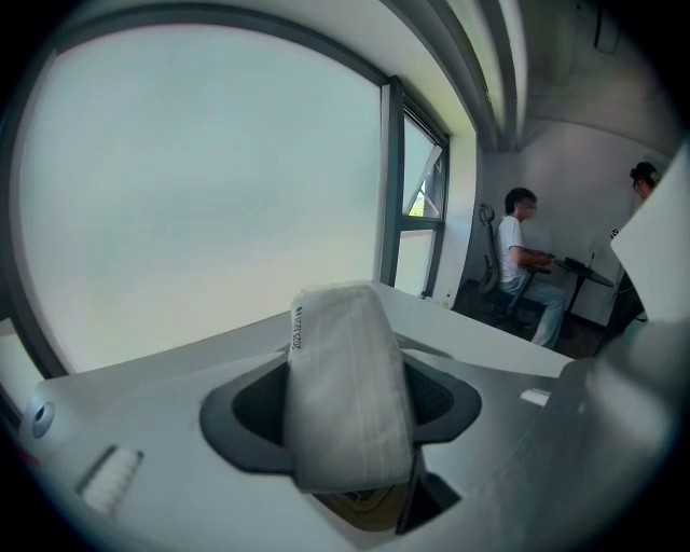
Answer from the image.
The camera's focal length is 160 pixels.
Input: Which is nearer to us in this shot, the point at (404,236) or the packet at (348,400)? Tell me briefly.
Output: The packet at (348,400) sits closer.
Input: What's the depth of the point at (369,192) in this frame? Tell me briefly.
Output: 0.802 m or so.
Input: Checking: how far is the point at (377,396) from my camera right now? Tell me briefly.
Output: It's about 0.068 m away.
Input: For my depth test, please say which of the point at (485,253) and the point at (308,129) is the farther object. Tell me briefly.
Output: I'd go with the point at (485,253).
